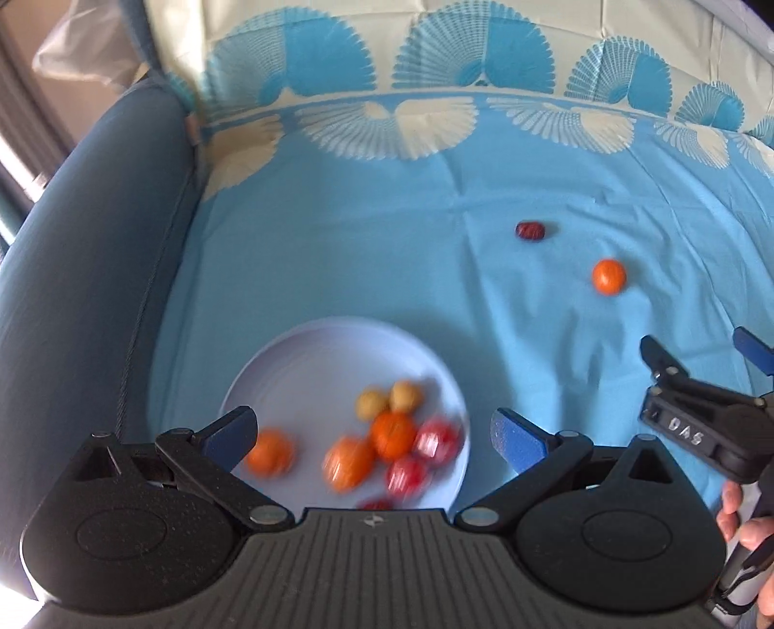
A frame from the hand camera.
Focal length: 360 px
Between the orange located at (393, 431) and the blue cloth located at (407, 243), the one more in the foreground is the orange.
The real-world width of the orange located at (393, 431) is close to 33 millimeters.
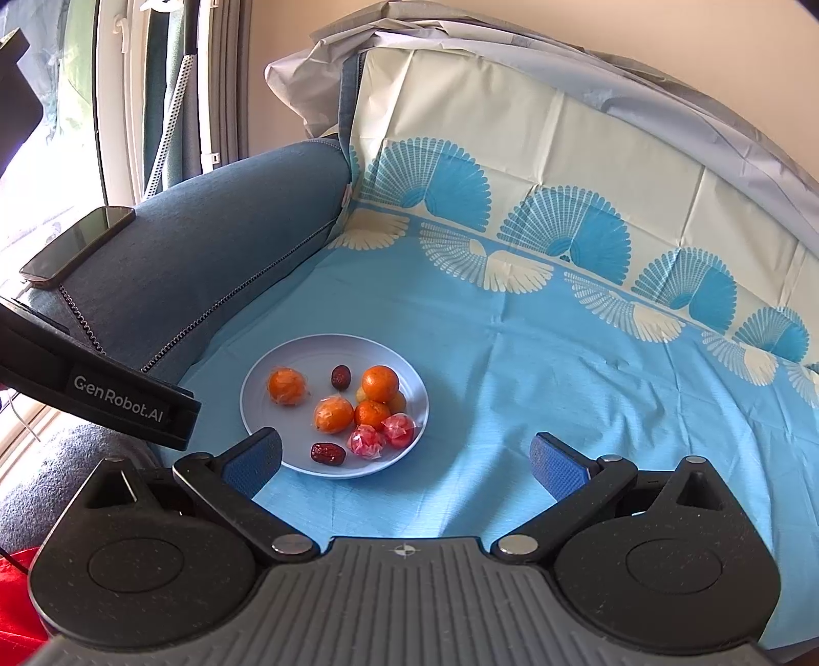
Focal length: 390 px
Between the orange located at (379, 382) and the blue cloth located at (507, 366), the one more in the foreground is the orange.
